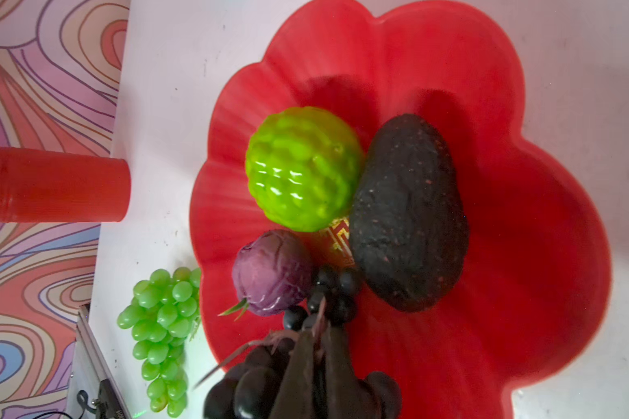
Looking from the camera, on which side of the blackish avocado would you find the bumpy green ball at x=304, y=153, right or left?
Left

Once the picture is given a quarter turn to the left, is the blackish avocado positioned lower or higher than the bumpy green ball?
Higher

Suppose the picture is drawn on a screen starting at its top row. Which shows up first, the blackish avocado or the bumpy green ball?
The bumpy green ball

